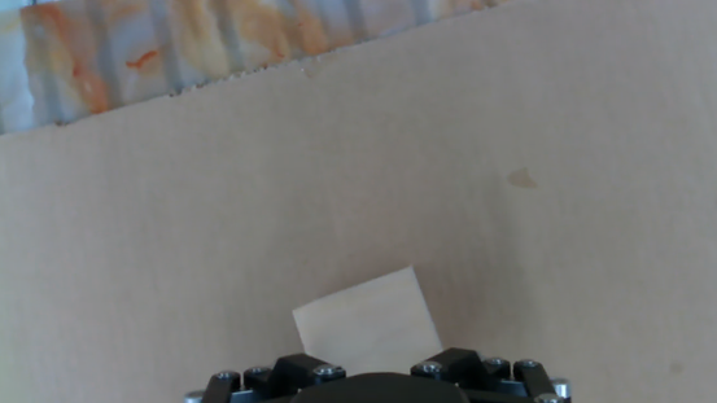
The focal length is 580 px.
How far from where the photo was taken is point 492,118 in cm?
34.3

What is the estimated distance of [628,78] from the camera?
335 millimetres

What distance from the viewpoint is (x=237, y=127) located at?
1.182 feet

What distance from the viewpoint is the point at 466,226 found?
338 mm

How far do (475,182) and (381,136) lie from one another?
0.061 m

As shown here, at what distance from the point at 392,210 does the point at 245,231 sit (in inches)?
3.49

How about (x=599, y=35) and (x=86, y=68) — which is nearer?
(x=599, y=35)

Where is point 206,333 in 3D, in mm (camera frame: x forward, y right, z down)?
(350, -90, 78)

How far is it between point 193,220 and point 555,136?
22.0 centimetres

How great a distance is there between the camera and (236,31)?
0.372 m

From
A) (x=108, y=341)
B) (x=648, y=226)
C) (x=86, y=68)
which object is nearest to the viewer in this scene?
(x=648, y=226)

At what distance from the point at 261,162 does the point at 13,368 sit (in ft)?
0.639

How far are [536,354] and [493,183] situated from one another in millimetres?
100

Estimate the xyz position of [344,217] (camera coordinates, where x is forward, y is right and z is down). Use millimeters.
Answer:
(347, -8, 9)

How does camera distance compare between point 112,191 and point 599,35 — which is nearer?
point 599,35

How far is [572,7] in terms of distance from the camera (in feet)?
1.129

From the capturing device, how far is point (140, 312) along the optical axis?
1.166 ft

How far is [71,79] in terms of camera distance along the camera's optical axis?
381 mm

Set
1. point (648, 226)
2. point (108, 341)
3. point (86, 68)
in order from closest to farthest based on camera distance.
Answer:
point (648, 226), point (108, 341), point (86, 68)

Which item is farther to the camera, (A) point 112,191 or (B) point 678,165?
(A) point 112,191

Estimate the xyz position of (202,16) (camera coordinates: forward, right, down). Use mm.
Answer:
(375, -98, -116)

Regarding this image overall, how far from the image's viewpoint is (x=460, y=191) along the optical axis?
13.41 inches

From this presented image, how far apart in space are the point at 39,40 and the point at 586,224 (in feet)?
1.176
